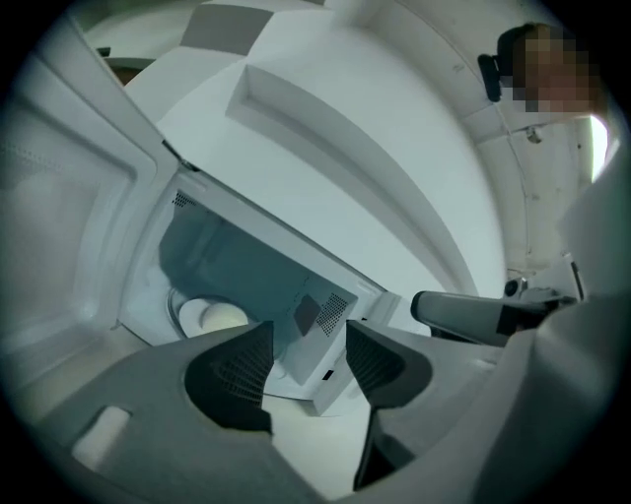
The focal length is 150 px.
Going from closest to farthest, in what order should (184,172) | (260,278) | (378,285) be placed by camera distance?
(184,172), (378,285), (260,278)

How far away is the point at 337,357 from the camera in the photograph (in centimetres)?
20.4

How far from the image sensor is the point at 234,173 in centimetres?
46.5

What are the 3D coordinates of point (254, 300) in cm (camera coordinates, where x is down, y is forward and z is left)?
(14.8, 40.5, 16.8)

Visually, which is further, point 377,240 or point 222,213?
point 377,240

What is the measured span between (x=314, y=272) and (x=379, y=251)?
1.843 feet

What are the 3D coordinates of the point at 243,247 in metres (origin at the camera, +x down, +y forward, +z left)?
(-0.007, 0.402, 0.199)

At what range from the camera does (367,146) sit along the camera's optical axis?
486 mm

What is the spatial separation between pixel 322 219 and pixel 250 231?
0.433 metres

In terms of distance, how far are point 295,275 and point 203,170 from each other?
35.8 centimetres

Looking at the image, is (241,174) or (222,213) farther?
(241,174)

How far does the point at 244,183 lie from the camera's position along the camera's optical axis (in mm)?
477

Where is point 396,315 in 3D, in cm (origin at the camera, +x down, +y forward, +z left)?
(10.4, 20.6, -13.3)

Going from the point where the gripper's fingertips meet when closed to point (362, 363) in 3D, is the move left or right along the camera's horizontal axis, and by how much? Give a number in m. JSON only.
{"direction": "right", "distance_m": 0.022}

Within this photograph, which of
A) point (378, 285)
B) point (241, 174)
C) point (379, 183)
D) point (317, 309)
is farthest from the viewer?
point (379, 183)

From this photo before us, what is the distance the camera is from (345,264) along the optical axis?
0.673ft

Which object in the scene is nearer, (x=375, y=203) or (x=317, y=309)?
(x=317, y=309)

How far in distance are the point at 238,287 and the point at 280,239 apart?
309 mm

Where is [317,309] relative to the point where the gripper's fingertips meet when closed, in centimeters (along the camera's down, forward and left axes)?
(7.0, 18.4, -0.3)

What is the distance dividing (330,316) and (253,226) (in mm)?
194

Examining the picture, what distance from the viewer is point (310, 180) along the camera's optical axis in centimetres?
55.0

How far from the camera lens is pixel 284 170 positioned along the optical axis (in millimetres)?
519

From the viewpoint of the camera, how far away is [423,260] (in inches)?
30.44

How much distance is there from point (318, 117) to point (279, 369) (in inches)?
30.28

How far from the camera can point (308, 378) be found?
0.644ft

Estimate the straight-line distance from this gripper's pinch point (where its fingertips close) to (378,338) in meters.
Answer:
0.052

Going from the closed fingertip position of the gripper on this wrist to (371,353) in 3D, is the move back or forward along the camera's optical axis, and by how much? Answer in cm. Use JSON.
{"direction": "back", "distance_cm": 4.4}
